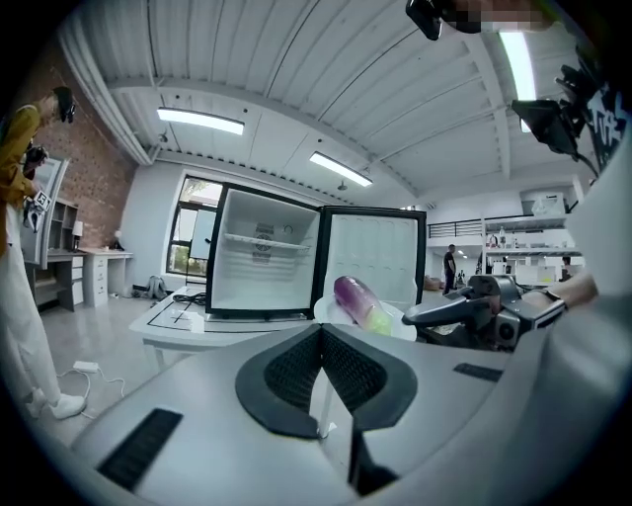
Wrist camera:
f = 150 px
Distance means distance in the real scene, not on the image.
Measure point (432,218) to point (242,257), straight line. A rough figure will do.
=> 18 feet
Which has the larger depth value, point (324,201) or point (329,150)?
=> point (324,201)
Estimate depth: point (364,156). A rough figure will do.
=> 7 feet
